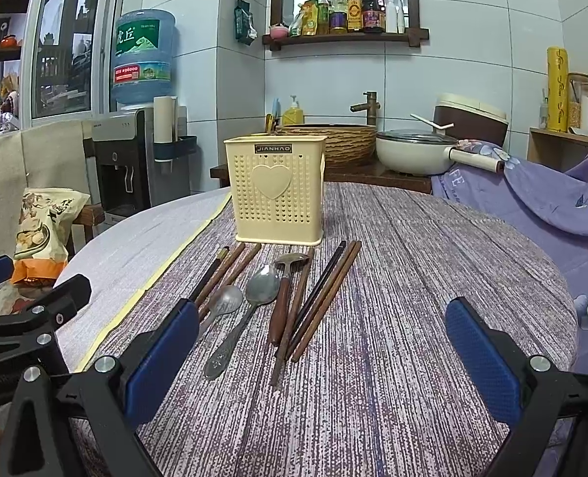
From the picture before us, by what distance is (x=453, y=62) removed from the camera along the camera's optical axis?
3.333 ft

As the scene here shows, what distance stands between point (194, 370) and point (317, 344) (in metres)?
0.11

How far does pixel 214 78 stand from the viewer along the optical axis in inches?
40.69

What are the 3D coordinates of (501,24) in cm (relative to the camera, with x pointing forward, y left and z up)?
(84.3, -89.6, 92.9)

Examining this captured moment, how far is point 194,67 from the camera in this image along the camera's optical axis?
3.425 ft

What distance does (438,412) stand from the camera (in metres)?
0.17

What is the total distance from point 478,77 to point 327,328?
1302mm

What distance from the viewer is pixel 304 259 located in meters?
0.38

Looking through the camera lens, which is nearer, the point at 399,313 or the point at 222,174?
the point at 399,313

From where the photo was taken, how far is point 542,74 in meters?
0.85

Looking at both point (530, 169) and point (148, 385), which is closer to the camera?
point (148, 385)

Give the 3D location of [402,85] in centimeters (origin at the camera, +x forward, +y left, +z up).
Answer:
(114.5, -46.8, 66.5)

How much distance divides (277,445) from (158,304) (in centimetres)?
21.1

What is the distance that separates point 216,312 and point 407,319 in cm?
19.2

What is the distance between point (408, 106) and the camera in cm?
116.9

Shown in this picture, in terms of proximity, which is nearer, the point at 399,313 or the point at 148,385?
the point at 148,385

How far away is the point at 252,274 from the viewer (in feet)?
1.23
